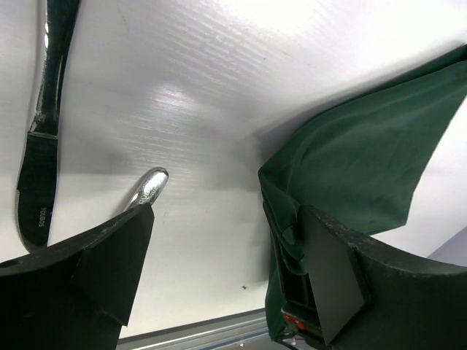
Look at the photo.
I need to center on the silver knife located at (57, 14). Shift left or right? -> Left.
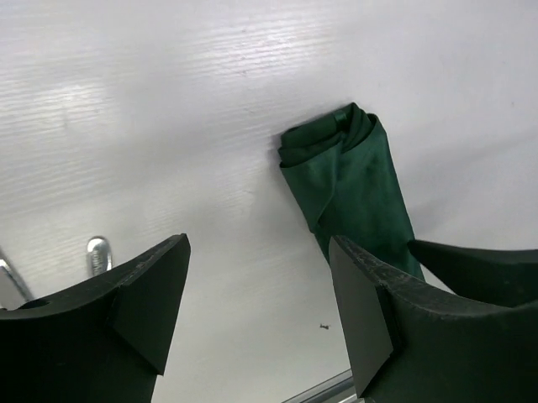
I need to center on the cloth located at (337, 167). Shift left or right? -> Right.
